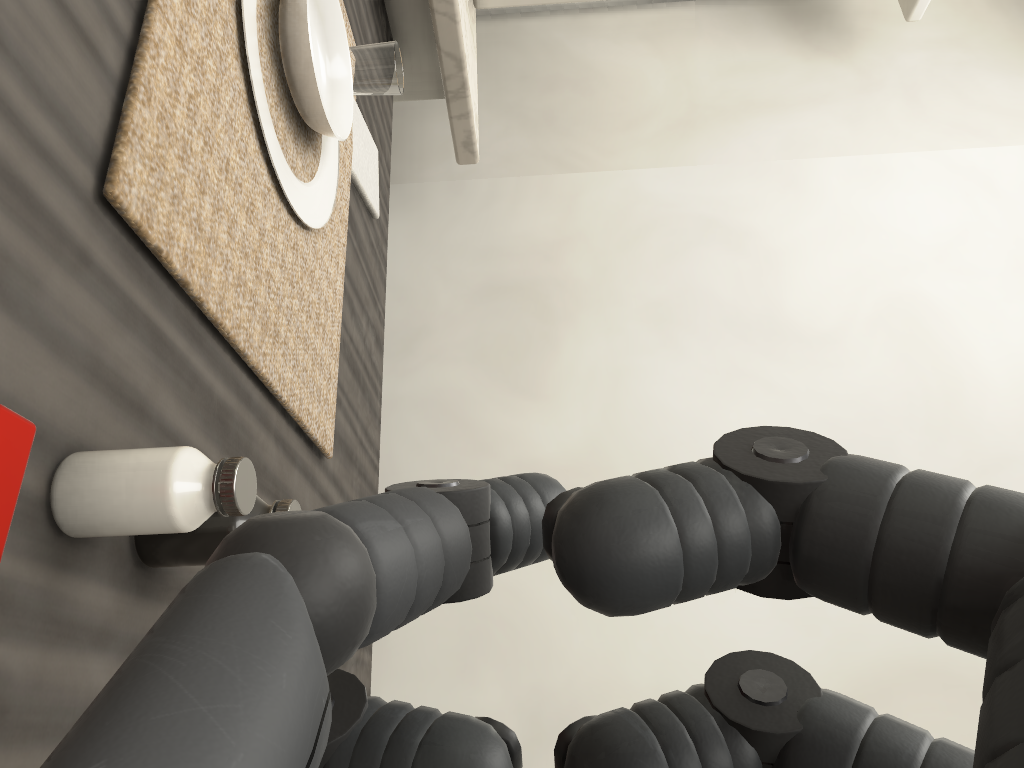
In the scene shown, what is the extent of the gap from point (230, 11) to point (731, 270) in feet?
4.585

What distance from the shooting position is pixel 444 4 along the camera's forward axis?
4.048 feet

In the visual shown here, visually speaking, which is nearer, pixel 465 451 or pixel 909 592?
pixel 909 592

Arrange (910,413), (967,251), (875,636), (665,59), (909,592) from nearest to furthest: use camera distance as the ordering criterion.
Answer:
(909,592) < (875,636) < (910,413) < (967,251) < (665,59)

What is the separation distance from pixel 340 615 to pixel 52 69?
1.385ft

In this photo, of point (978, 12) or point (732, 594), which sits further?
point (978, 12)

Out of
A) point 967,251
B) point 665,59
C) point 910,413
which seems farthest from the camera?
point 665,59

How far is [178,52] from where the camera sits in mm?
504

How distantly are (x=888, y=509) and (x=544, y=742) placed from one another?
1454 mm

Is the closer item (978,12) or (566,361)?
(566,361)

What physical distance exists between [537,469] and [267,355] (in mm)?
1014

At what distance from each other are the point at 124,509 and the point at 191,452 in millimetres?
40

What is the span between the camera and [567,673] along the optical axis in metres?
1.428

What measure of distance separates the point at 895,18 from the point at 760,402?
4.180 ft

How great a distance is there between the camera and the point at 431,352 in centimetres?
172.8

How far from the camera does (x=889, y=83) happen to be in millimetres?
1996

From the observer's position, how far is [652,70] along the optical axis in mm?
2057

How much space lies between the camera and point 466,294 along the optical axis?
1.788 m

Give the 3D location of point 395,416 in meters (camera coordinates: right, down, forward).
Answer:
(-0.260, 0.072, 1.666)

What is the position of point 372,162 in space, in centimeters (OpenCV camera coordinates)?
(-21.3, -33.8, 114.1)

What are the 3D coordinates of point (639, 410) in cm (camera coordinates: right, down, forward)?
(28.1, 5.8, 164.4)

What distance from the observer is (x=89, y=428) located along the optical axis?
0.401 metres

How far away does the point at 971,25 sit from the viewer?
206.8cm
